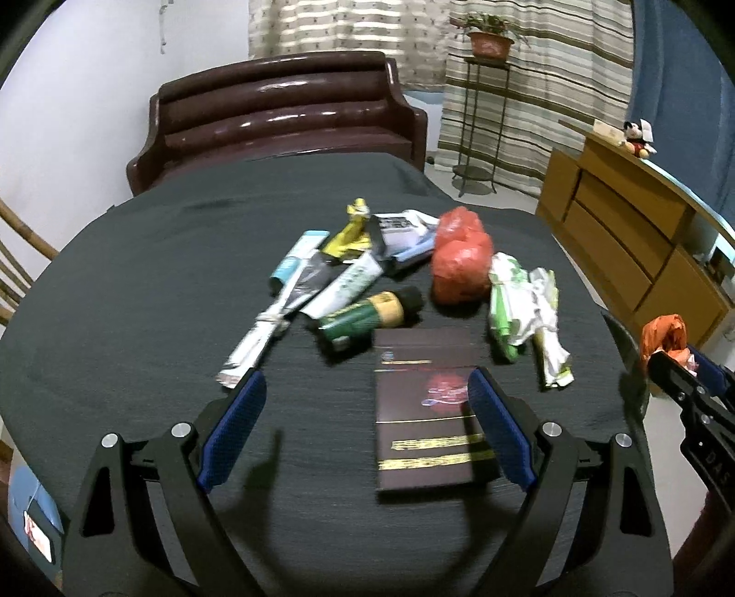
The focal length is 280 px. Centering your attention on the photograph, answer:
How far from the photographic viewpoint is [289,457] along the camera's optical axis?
12.1cm

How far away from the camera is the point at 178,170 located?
4.339 ft

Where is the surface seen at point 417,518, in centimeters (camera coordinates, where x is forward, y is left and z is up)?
(9.7, -2.2, -9.9)

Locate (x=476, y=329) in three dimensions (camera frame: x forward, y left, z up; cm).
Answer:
(17.9, -7.2, -2.2)

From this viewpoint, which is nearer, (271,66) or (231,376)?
(231,376)

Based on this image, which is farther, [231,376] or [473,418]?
[231,376]

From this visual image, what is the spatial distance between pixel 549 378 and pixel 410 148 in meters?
1.725

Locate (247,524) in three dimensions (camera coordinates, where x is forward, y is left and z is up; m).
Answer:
(0.091, 0.056, -0.106)

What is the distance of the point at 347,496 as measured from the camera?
0.345ft

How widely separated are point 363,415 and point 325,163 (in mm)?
460

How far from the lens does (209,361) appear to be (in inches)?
6.48

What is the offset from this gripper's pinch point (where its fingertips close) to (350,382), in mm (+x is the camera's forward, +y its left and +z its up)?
(25, 10, -14)

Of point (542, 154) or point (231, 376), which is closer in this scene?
point (231, 376)

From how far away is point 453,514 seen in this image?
9.7 centimetres

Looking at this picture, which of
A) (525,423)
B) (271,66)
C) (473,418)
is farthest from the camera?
(271,66)

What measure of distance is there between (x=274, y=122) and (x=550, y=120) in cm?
186.0

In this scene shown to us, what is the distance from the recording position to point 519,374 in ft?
0.492

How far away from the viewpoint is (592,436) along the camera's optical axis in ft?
0.362

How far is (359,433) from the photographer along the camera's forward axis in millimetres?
132

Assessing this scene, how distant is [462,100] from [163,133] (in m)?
2.159

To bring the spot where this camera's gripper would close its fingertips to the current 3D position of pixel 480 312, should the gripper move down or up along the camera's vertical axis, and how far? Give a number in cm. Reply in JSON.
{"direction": "up", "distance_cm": 2.4}

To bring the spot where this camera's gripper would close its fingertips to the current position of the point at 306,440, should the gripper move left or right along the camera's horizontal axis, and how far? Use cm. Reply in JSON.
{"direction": "left", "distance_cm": 3.1}

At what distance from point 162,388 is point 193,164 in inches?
70.05

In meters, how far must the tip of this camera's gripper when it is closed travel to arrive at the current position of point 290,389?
0.053

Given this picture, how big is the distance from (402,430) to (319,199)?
291 mm

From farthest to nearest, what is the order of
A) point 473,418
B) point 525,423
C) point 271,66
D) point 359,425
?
1. point 271,66
2. point 359,425
3. point 473,418
4. point 525,423

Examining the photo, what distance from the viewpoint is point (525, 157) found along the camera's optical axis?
5.313 feet
